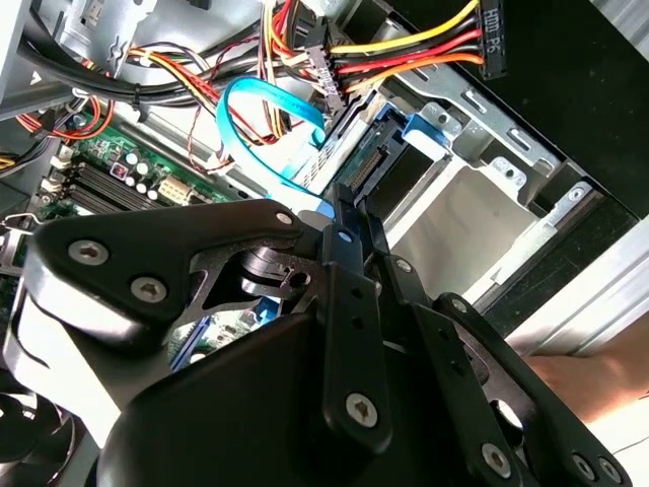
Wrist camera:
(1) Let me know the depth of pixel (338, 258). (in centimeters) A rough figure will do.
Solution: Roughly 11 cm.
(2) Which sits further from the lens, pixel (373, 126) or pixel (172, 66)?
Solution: Pixel (172, 66) sits farther back.
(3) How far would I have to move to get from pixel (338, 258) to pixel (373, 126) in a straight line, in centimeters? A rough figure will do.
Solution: That's roughly 7 cm.
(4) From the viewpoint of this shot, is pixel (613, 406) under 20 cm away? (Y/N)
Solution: N
